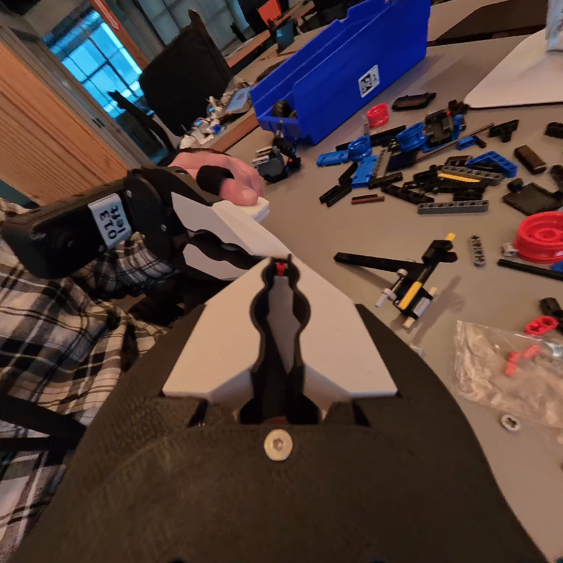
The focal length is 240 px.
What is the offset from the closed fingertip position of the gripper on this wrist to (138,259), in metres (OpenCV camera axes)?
(-0.216, -0.019, 0.205)

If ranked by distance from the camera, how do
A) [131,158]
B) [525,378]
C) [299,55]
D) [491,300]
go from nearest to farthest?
[525,378] < [491,300] < [299,55] < [131,158]

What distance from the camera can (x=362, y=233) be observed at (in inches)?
10.41

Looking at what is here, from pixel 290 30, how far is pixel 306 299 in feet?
5.195

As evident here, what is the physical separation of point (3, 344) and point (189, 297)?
168mm

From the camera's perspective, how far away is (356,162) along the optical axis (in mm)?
337

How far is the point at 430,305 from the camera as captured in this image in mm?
187

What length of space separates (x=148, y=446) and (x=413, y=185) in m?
0.311

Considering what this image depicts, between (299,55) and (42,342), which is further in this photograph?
(299,55)

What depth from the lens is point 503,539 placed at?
0.041 metres

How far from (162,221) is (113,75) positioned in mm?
6698

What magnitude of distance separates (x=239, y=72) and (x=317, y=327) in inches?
75.04

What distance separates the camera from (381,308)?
20.5 cm

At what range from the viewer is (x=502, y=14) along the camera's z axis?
0.394 meters

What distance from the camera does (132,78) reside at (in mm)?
4627

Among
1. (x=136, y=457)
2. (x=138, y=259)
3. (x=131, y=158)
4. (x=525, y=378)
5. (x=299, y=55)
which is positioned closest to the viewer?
(x=136, y=457)

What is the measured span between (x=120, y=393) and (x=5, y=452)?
0.204 meters

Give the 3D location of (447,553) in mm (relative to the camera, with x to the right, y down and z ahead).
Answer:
(26, 43, 37)

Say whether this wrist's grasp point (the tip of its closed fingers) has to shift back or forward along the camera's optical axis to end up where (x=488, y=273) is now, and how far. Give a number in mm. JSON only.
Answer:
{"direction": "forward", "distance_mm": 28}

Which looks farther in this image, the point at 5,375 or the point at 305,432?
the point at 5,375

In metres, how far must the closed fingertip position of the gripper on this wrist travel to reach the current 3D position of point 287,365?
0.112

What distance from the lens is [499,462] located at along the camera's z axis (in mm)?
126

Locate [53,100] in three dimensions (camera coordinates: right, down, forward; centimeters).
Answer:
(-52.8, -42.1, 54.8)

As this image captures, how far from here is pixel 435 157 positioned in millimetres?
277

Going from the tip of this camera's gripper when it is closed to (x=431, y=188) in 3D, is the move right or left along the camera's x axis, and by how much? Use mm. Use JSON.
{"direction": "right", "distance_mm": 157}

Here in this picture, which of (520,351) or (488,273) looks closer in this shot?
(520,351)

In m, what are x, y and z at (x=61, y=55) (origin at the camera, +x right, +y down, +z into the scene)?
(-3.953, -4.064, 4.243)
